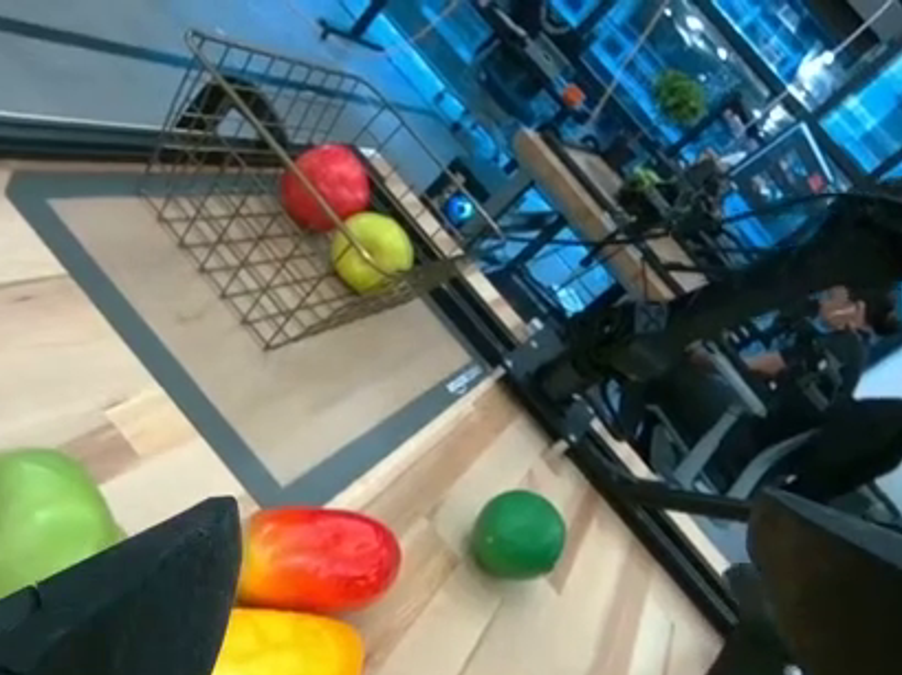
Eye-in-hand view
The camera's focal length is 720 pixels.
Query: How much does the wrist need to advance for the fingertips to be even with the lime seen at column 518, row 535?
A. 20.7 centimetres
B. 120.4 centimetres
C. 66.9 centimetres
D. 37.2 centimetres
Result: D. 37.2 centimetres
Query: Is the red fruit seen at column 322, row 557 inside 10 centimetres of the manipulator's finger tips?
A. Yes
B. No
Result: B. No
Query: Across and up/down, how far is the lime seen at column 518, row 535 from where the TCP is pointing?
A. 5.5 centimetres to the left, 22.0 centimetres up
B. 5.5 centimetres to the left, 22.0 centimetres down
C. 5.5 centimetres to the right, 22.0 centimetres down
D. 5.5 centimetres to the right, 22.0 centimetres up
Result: C. 5.5 centimetres to the right, 22.0 centimetres down
